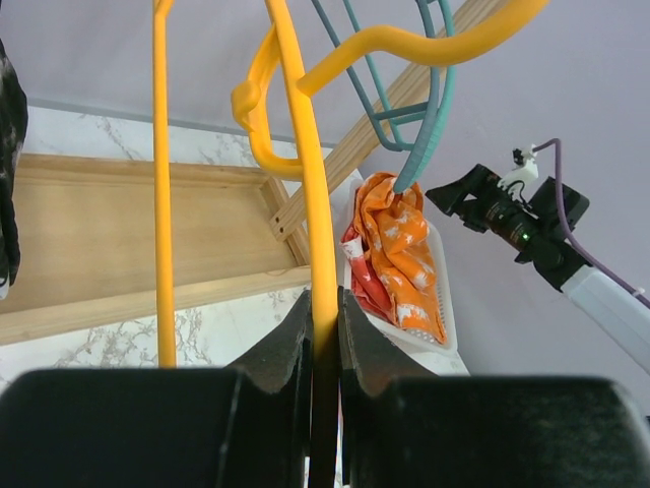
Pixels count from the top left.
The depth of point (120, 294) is 53 cm.
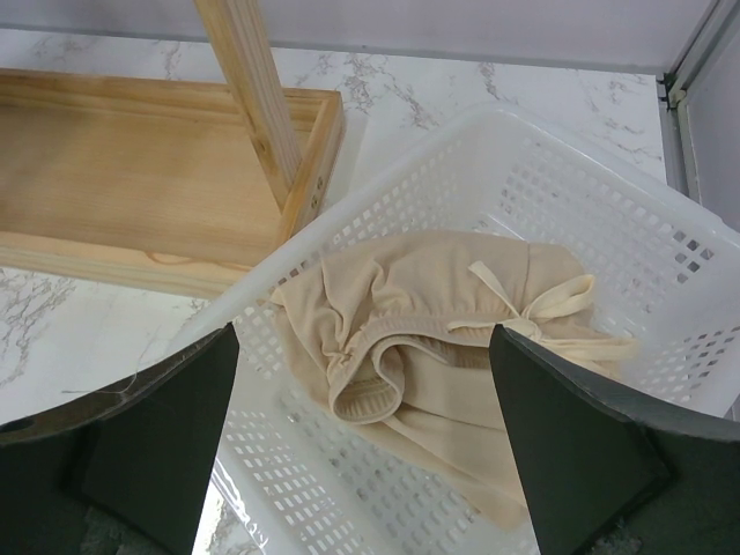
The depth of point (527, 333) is 30 cm.
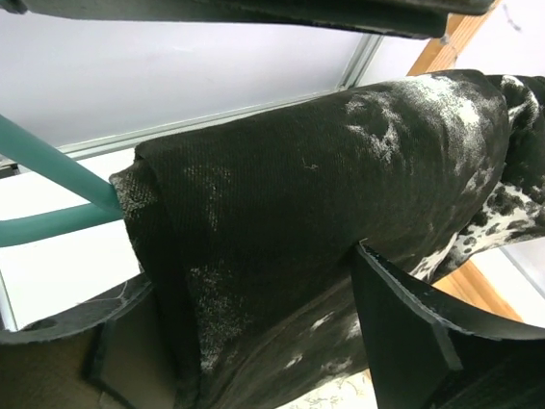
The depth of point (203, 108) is 69 cm.
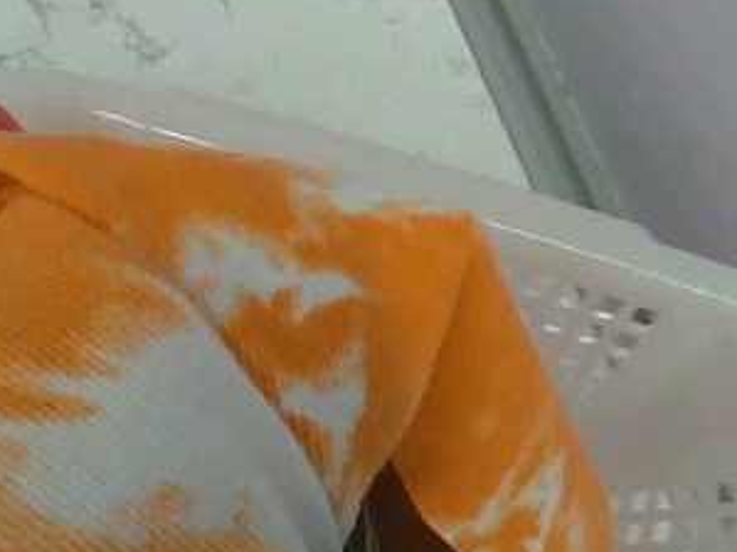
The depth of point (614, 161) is 43 cm.
